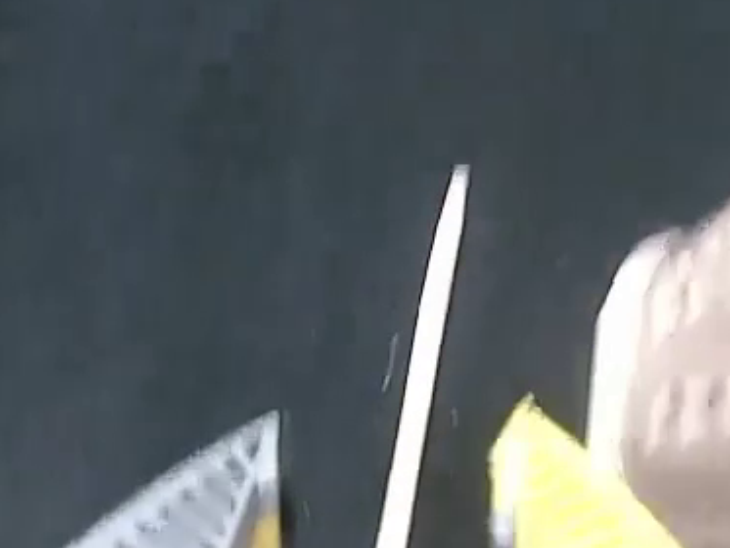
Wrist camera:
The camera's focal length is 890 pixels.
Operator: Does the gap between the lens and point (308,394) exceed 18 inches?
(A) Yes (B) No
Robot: (B)
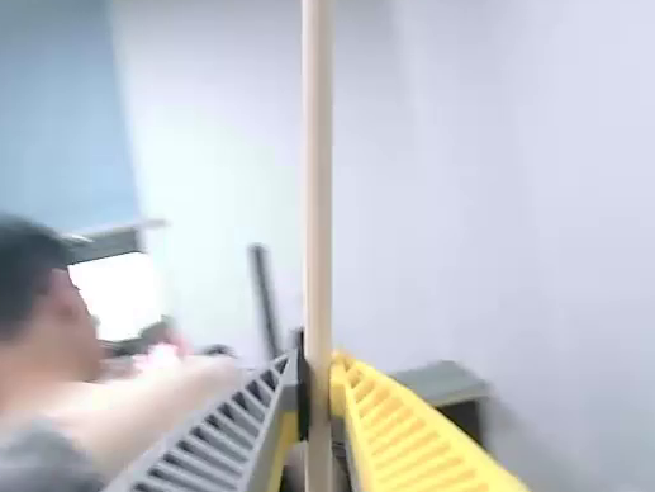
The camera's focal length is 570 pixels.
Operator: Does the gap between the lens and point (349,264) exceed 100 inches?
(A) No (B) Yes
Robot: (A)
